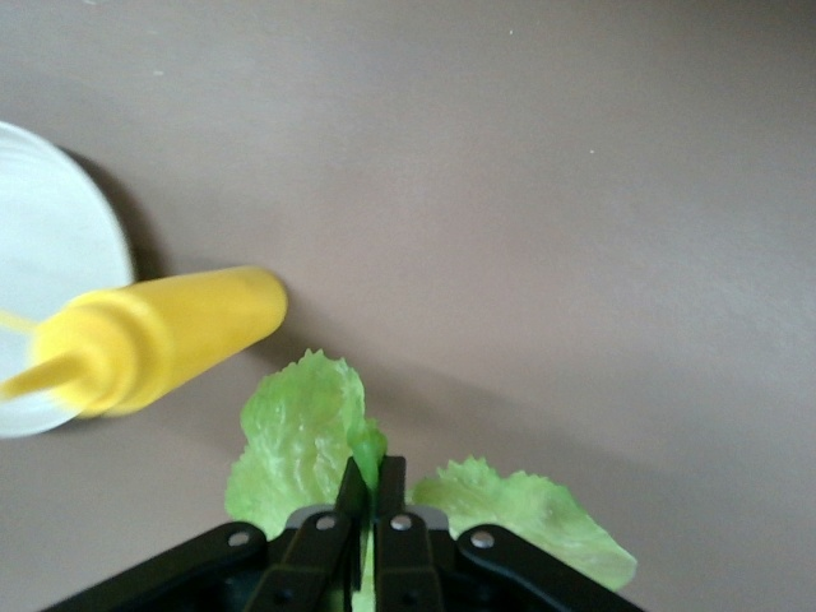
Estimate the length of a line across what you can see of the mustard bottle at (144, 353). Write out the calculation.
Actual span ≈ 4.7 cm
Opposite edges: (132, 285), (153, 400)
Span in the image = sqrt((153 - 132)^2 + (400 - 285)^2) = 117 px
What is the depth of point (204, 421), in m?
0.32
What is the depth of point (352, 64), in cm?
28.5
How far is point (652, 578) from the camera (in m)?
0.31
